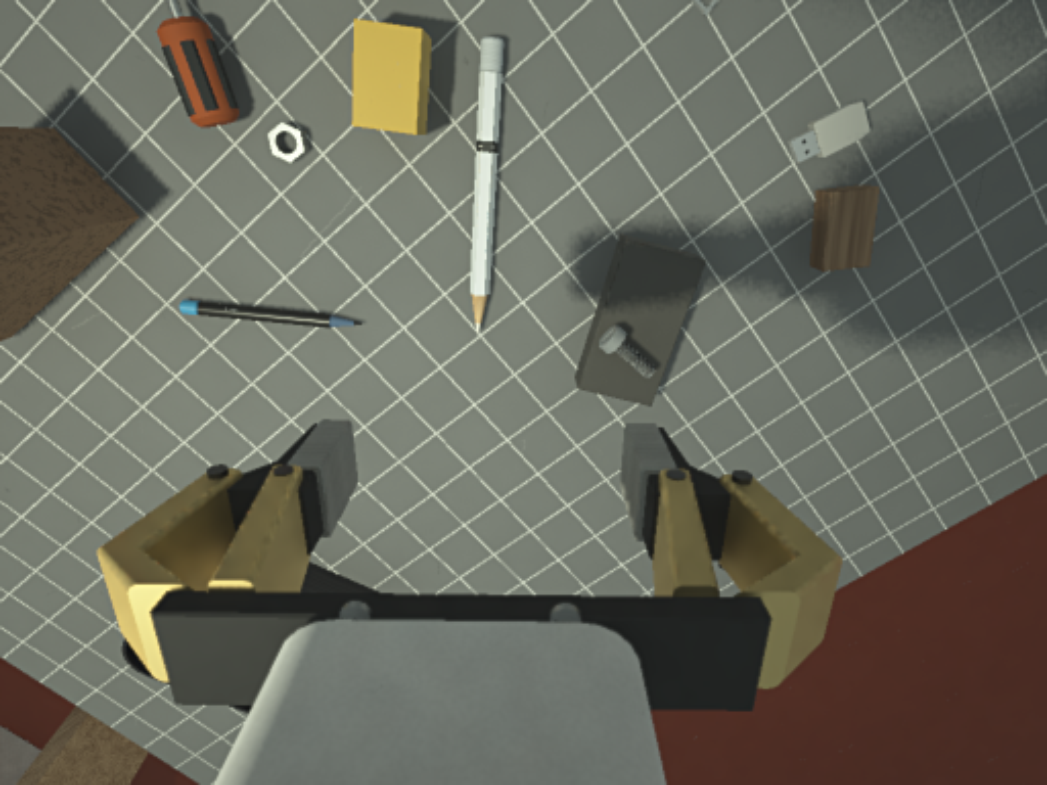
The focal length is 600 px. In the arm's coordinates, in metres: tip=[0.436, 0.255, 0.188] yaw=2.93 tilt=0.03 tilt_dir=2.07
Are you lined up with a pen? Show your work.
Pen: at (264, 313)
Going straight down, the gripper lands at: (501, 295)
Offset right in the image: about -0.131 m
Offset up in the image: about -0.010 m
Image right, in the arm's axes = (cos(yaw), sin(yaw)) = (cos(2.93), sin(2.93)) = (-0.978, 0.210)
Image up, in the arm's axes = (-sin(yaw), cos(yaw)) = (-0.210, -0.978)
Move = offset right * image right + offset up * image up = -0.131 * (-0.978, 0.210) + (-0.010) * (-0.210, -0.978) = (0.130, -0.018) m
Goal = tip + move = (0.436, 0.255) + (0.130, -0.018) = (0.566, 0.237) m
Length of the move = sqrt(0.130^2 + (-0.018)^2) = 0.131 m
Lined up (within 0.02 m)? 0.131 >= 0.02, so no
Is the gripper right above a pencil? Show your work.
Pencil: at (485, 172)
Going straight down, the gripper lands at: (501, 295)
Offset right in the image: about -0.007 m
Offset up in the image: about 0.066 m
Image right, in the arm's axes = (cos(yaw), sin(yaw)) = (cos(2.93), sin(2.93)) = (-0.978, 0.210)
Image up, in the arm's axes = (-sin(yaw), cos(yaw)) = (-0.210, -0.978)
Move = offset right * image right + offset up * image up = -0.007 * (-0.978, 0.210) + 0.066 * (-0.210, -0.978) = (-0.007, -0.066) m
Goal = tip + move = (0.436, 0.255) + (-0.007, -0.066) = (0.429, 0.189) m
Length of the move = sqrt((-0.007)^2 + (-0.066)^2) = 0.066 m
Lined up (within 0.02 m)? 0.066 >= 0.02, so no
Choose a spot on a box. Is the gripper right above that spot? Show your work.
Box: at (645, 315)
Going straight down, the gripper lands at: (501, 295)
Offset right in the image: about 0.079 m
Offset up in the image: about -0.006 m
Image right, in the arm's axes = (cos(yaw), sin(yaw)) = (cos(2.93), sin(2.93)) = (-0.978, 0.210)
Image up, in the arm's axes = (-sin(yaw), cos(yaw)) = (-0.210, -0.978)
Move = offset right * image right + offset up * image up = 0.079 * (-0.978, 0.210) + (-0.006) * (-0.210, -0.978) = (-0.076, 0.022) m
Goal = tip + move = (0.436, 0.255) + (-0.076, 0.022) = (0.360, 0.277) m
Length of the move = sqrt((-0.076)^2 + 0.022^2) = 0.079 m
Lined up (within 0.02 m)? 0.079 >= 0.02, so no
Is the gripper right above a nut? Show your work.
Nut: at (281, 150)
Going straight down, the gripper lands at: (501, 295)
Offset right in the image: about -0.110 m
Offset up in the image: about 0.076 m
Image right, in the arm's axes = (cos(yaw), sin(yaw)) = (cos(2.93), sin(2.93)) = (-0.978, 0.210)
Image up, in the arm's axes = (-sin(yaw), cos(yaw)) = (-0.210, -0.978)
Move = offset right * image right + offset up * image up = -0.110 * (-0.978, 0.210) + 0.076 * (-0.210, -0.978) = (0.092, -0.097) m
Goal = tip + move = (0.436, 0.255) + (0.092, -0.097) = (0.528, 0.158) m
Length of the move = sqrt(0.092^2 + (-0.097)^2) = 0.134 m
Lined up (within 0.02 m)? 0.134 >= 0.02, so no
